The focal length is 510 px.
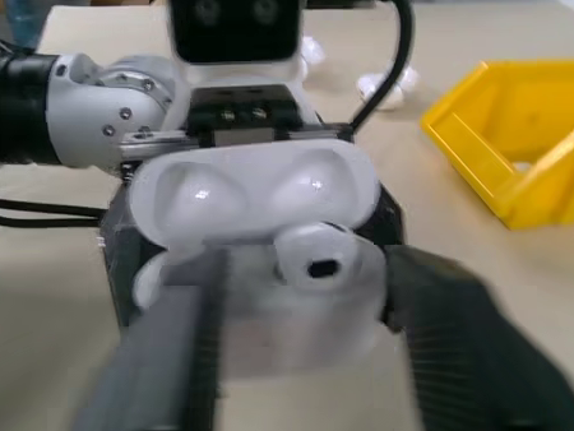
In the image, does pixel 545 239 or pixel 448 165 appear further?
pixel 448 165

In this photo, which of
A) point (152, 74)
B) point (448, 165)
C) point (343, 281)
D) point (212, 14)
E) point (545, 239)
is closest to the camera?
point (343, 281)

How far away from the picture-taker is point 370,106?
220 mm

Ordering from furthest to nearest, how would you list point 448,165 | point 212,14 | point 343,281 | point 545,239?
point 448,165 > point 545,239 > point 212,14 > point 343,281

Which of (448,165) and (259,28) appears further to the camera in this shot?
(448,165)

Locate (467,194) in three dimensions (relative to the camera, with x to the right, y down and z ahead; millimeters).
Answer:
(132, -15, 369)

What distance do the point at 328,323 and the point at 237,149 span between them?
44 mm

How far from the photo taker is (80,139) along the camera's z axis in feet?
0.806

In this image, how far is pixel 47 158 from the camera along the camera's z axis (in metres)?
0.256

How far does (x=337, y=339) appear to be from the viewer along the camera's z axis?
0.113 meters

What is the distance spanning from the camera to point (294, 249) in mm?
104

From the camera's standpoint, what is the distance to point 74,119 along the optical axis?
0.242 m

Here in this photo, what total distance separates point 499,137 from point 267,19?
1.038ft

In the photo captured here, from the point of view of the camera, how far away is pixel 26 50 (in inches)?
10.34

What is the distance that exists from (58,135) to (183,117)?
0.096 meters

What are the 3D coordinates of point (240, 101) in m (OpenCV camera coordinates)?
(-0.016, -0.039, 0.172)

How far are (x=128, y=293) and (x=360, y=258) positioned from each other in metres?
0.050

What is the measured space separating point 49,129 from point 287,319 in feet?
0.623

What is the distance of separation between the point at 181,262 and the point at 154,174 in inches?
0.89

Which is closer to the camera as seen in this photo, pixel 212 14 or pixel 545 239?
pixel 212 14

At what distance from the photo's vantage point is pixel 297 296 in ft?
0.351

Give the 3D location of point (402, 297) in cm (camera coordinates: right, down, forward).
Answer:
(2.0, 1.4, 8.8)

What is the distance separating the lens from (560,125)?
43.1 cm
